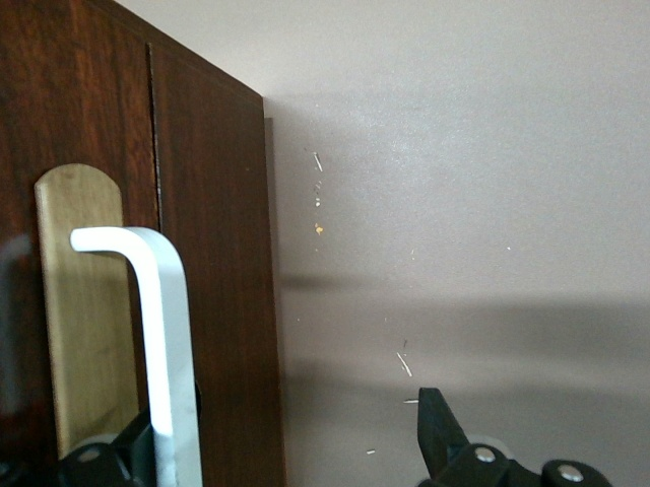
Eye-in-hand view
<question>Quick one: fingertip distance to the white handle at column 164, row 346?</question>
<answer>approx 7.1 centimetres</answer>
